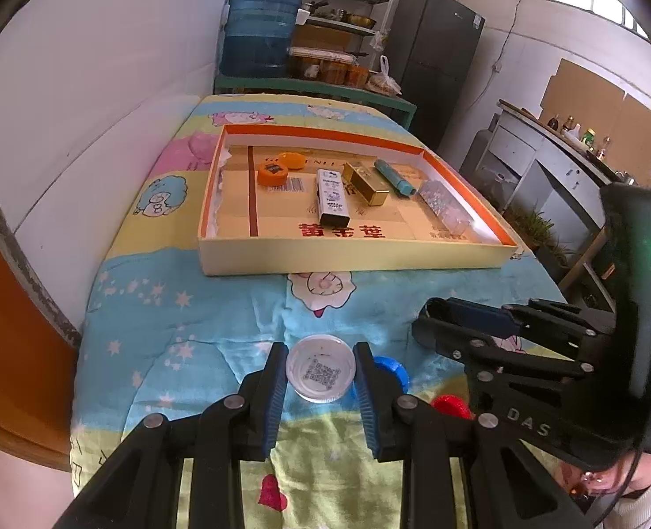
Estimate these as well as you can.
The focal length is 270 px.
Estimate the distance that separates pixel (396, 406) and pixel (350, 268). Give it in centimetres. about 13.3 centimetres
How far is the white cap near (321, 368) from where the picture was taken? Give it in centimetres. about 11.0 centimetres
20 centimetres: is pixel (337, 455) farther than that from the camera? nope
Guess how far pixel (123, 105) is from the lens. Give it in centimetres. about 16.8 centimetres
